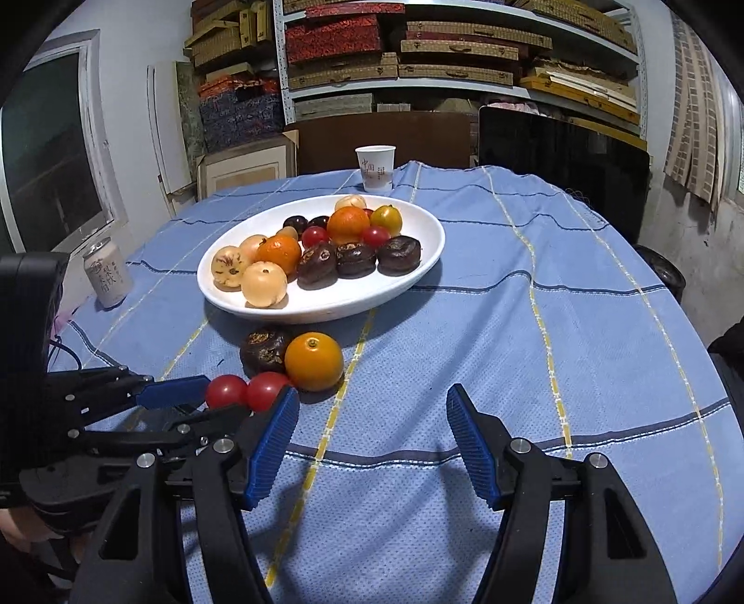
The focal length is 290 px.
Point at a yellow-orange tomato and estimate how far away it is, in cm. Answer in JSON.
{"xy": [314, 359], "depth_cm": 16.1}
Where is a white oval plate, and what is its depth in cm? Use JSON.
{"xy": [357, 300], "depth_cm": 19.0}
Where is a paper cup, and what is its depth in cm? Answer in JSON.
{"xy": [375, 158], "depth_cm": 44.6}
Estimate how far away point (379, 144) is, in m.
1.162
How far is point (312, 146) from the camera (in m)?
1.198
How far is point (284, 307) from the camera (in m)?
0.235
